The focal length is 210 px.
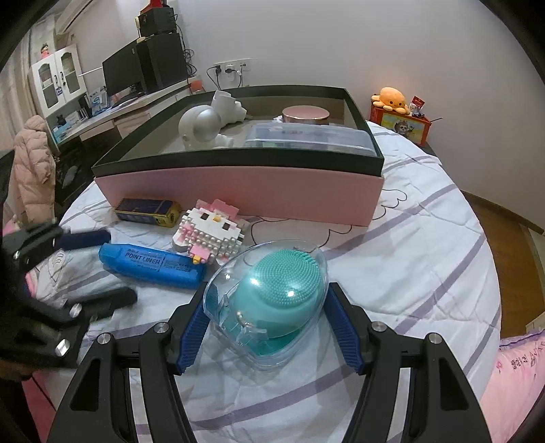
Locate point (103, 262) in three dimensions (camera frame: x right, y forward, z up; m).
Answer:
(-0.139, 0.136, -0.024)

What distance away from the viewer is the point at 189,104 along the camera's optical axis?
0.312 metres

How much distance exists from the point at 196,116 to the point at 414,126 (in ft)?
3.747

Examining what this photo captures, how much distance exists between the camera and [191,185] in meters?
0.158

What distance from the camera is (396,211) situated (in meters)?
0.158

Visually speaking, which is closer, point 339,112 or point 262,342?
point 262,342

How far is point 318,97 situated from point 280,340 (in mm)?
327

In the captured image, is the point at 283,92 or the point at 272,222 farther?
the point at 283,92

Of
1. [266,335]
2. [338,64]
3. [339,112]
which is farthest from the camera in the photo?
[338,64]

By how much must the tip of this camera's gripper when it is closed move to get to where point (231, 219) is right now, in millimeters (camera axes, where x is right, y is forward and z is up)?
(-27, 18, 46)

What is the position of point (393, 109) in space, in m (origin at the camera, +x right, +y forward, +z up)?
(0.634, 0.785, 0.625)

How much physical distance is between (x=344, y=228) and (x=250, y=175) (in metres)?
0.079

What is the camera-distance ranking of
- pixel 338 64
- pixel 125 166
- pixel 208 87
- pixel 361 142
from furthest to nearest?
1. pixel 208 87
2. pixel 338 64
3. pixel 125 166
4. pixel 361 142

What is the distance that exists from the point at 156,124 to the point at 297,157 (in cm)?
25.8

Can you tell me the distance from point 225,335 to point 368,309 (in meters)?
0.082

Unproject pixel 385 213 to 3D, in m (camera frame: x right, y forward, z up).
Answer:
(0.099, 0.157, 0.017)

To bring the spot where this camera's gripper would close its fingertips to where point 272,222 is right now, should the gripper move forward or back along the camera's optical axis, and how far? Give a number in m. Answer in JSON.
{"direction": "forward", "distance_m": 0.034}

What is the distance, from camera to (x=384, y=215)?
156mm

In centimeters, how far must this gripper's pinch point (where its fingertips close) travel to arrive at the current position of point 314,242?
4.7

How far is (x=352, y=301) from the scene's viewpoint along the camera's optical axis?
0.375 ft

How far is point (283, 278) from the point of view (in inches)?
3.90

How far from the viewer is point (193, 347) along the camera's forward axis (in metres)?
0.075

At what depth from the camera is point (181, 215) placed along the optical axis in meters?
0.180

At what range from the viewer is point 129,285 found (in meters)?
0.133

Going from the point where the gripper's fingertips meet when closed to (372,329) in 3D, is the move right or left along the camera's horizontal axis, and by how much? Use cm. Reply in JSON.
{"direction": "right", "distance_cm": 4.0}

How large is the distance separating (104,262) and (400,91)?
4.697ft

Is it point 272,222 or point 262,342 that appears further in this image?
point 272,222
